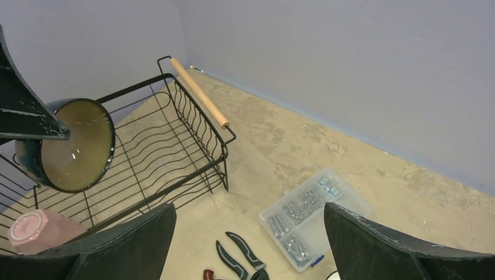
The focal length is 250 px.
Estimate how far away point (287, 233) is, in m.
0.508
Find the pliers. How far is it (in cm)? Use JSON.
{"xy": [229, 261], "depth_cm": 49.6}
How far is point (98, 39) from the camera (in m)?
0.627
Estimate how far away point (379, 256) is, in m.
0.083
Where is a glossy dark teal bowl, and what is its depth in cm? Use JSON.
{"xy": [66, 164], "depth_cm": 32.2}
